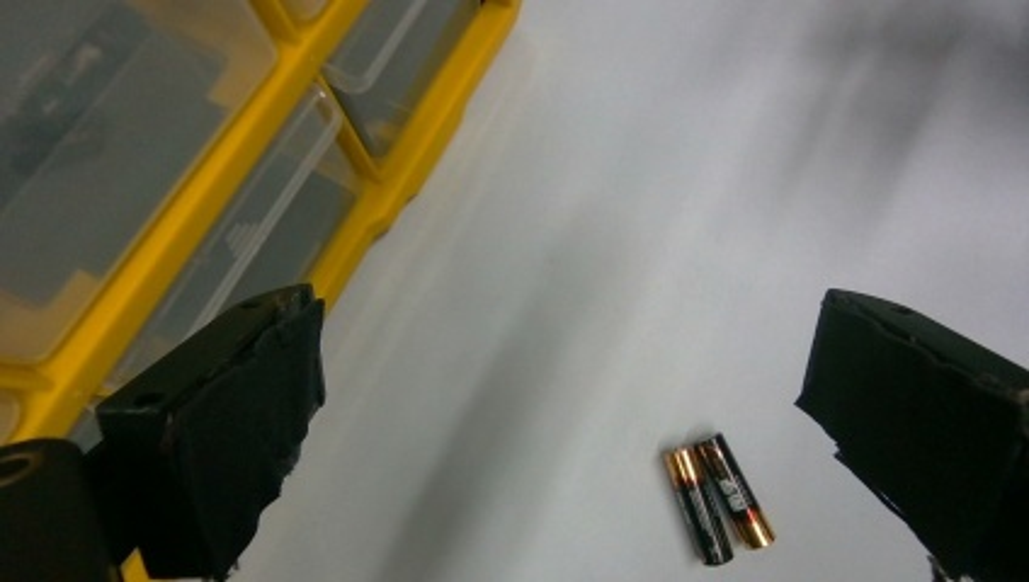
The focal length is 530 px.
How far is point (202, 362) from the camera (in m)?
0.066
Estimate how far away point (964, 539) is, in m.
0.064
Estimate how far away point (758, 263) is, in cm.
26.8
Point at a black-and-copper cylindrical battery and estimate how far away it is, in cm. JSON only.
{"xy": [680, 459], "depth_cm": 23.3}
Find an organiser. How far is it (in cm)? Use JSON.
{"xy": [129, 78], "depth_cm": 12.7}
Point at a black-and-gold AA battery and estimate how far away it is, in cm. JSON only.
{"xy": [743, 512], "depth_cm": 22.6}
